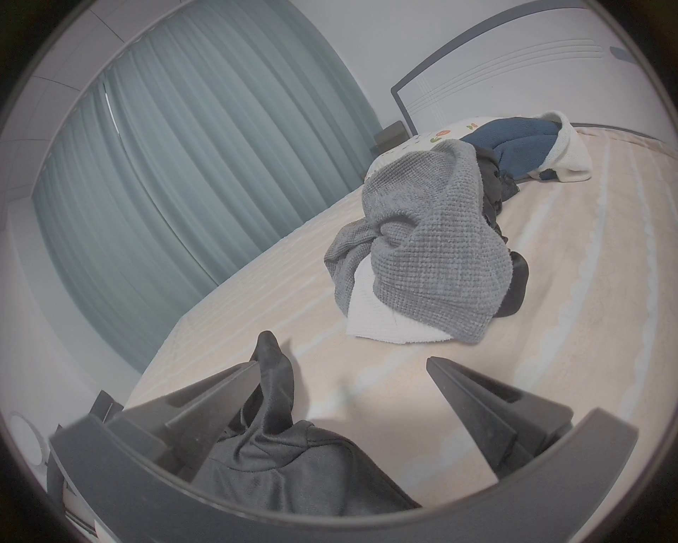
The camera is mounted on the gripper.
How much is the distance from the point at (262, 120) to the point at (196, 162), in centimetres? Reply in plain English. The straight-line distance between the point at (262, 120) and the point at (196, 162) is 53.8cm.
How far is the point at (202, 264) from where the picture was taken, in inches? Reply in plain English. From where the picture was taken, the point at (202, 264) is about 45.7in away.
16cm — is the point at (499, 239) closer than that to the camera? Yes
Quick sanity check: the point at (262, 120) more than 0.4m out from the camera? Yes
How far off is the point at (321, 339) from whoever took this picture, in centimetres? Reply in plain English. The camera sees the point at (321, 339) at a depth of 19.7cm.
